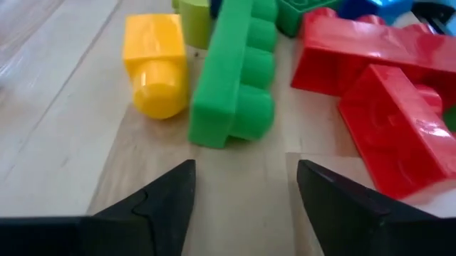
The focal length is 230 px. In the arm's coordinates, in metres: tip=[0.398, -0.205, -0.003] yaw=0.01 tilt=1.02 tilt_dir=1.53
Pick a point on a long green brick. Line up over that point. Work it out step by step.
Long green brick: pixel (231, 79)
Where the gripper would land: (249, 174)
Gap right in the picture ≈ -0.011 m
Gap up in the picture ≈ 0.027 m
Picture right, in the arm's axes = (cos(yaw), sin(yaw)) = (cos(0.01), sin(0.01)) = (1.000, 0.010)
Picture up, in the arm's axes = (-sin(yaw), cos(yaw)) = (-0.010, 1.000)
Move = gap right · picture right + gap up · picture up = -0.011 · (1.000, 0.010) + 0.027 · (-0.010, 1.000) = (-0.011, 0.027) m
Goal = tip + move = (0.398, -0.205) + (-0.011, 0.027) = (0.387, -0.178) m
Length of the move = √((-0.011)² + 0.027²) = 0.029 m
Already lined up (within 0.02 m)? 0.029 ≥ 0.02, so no
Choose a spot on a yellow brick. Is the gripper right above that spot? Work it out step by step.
Yellow brick: pixel (153, 65)
Where the gripper would land: (249, 174)
Gap right in the picture ≈ -0.049 m
Gap up in the picture ≈ 0.039 m
Picture right, in the arm's axes = (cos(yaw), sin(yaw)) = (cos(0.01), sin(0.01)) = (1.000, 0.010)
Picture up, in the arm's axes = (-sin(yaw), cos(yaw)) = (-0.010, 1.000)
Move = gap right · picture right + gap up · picture up = -0.049 · (1.000, 0.010) + 0.039 · (-0.010, 1.000) = (-0.049, 0.039) m
Goal = tip + move = (0.398, -0.205) + (-0.049, 0.039) = (0.349, -0.166) m
Length of the move = √((-0.049)² + 0.039²) = 0.063 m
Lined up (within 0.02 m)? 0.063 ≥ 0.02, so no
